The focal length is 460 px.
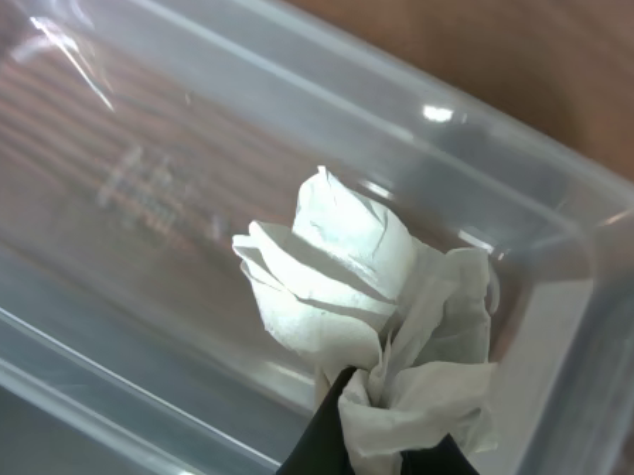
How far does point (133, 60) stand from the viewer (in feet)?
0.83

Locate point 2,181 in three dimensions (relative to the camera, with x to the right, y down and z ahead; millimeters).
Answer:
(-154, -28, 244)

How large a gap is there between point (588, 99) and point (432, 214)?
0.370 feet

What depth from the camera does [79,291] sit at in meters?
0.23

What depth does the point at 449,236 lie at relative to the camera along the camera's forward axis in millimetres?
226

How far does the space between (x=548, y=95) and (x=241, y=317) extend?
0.662ft

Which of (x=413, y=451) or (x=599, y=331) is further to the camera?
(x=599, y=331)

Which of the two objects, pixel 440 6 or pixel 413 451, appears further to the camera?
pixel 440 6

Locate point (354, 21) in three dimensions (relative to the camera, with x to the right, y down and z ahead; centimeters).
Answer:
(2.1, -12.1, 25.5)

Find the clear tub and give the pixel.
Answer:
(600, 330)

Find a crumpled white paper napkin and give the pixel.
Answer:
(338, 283)

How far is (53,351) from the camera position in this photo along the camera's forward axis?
0.742 feet

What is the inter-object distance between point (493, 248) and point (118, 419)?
0.19 metres

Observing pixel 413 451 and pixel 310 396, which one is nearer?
pixel 413 451

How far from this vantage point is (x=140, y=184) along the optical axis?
24.0 centimetres

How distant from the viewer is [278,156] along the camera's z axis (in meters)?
0.24

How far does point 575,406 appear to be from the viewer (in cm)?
20.7

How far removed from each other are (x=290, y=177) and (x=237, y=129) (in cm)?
3.8

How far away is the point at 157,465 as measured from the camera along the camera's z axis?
8.44 inches
